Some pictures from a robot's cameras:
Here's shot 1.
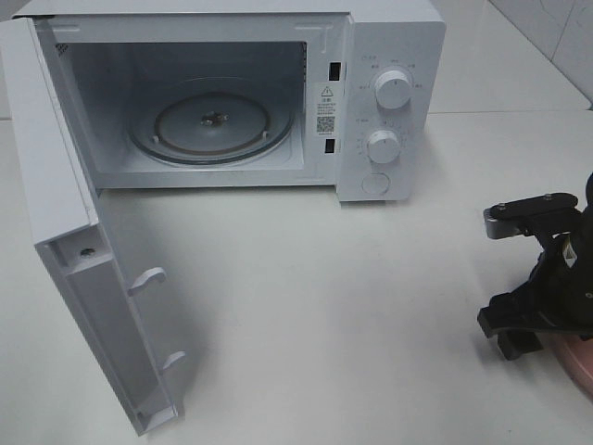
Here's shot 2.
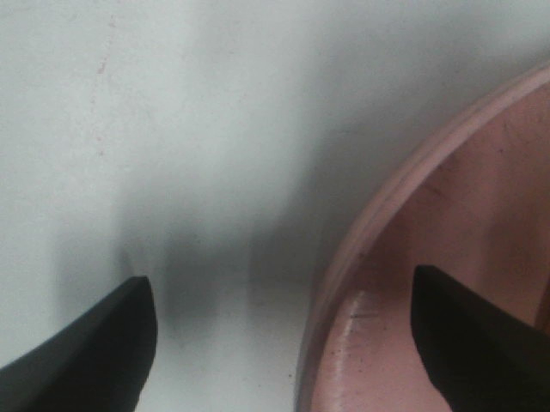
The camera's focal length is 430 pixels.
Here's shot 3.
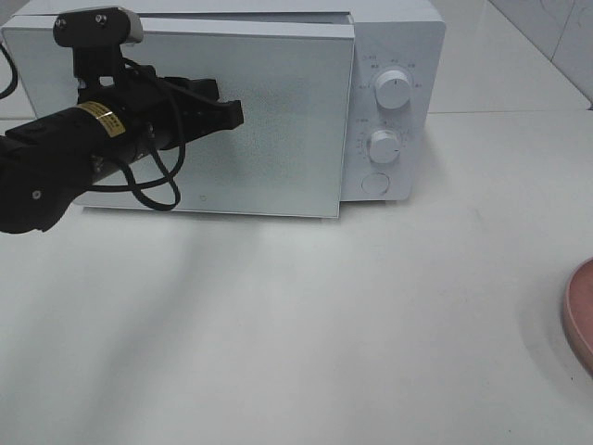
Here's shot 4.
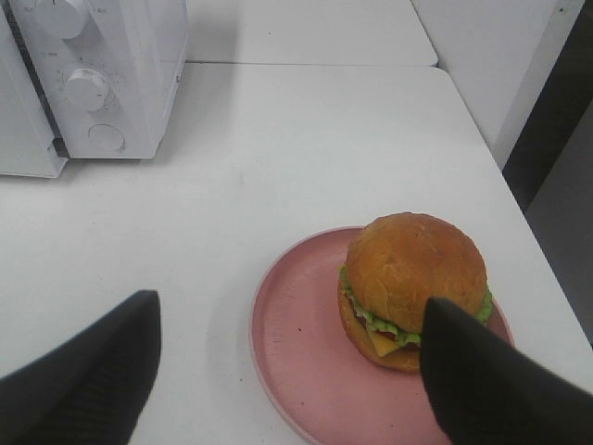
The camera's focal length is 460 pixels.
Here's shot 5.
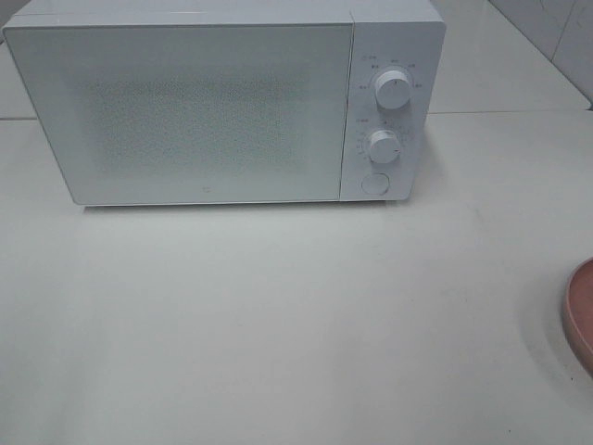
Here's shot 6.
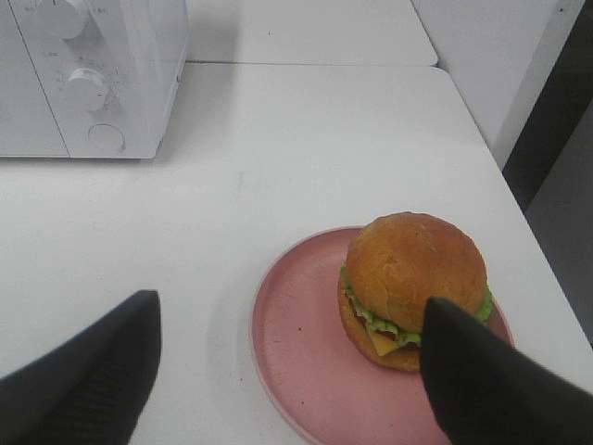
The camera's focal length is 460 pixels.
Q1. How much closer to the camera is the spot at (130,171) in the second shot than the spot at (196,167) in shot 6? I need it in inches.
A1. 16.3 inches

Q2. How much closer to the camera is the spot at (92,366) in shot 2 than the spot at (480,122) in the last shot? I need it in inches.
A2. 20.2 inches

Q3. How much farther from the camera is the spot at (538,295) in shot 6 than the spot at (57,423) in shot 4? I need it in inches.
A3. 14.2 inches

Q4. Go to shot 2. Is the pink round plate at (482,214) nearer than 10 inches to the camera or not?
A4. Yes

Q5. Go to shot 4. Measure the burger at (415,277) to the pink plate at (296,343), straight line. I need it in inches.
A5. 4.6 inches

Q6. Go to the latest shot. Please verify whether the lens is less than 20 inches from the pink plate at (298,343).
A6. Yes

